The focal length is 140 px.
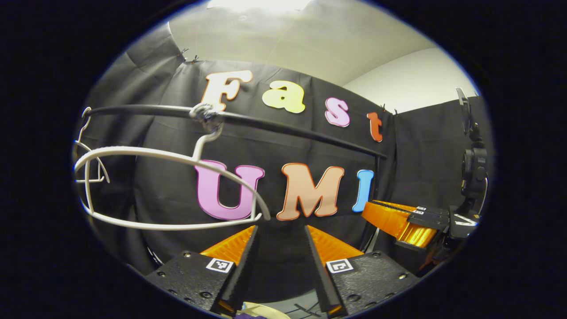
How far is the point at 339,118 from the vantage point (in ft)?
2.436

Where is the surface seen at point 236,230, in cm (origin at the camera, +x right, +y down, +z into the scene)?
(-20.3, 33.3, 52.4)

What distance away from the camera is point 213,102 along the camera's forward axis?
0.551m

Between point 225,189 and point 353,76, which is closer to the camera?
point 225,189

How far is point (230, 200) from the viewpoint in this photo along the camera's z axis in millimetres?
535

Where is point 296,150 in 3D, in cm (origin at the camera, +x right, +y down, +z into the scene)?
(5.8, -5.7, 61.8)

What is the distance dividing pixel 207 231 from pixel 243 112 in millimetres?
619

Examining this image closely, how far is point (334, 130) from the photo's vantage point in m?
0.717

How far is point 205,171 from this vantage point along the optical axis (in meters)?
0.509

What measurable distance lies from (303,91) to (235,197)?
0.699m

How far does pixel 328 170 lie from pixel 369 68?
1.649 metres

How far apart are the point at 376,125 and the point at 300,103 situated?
0.589m

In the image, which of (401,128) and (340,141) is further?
(401,128)

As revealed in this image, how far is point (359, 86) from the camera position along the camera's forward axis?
134.3 cm

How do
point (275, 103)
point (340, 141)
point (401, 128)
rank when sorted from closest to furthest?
point (340, 141) < point (275, 103) < point (401, 128)

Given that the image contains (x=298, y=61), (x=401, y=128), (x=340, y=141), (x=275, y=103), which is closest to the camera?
(x=340, y=141)

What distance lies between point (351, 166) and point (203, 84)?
3.022 ft

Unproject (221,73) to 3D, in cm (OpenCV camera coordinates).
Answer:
(-33.8, -54.9, 57.5)

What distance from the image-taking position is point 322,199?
61.6 cm

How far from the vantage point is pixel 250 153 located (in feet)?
1.879

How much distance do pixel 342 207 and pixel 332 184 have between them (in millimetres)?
165

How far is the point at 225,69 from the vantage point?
2.011 feet

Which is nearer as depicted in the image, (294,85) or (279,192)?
(279,192)
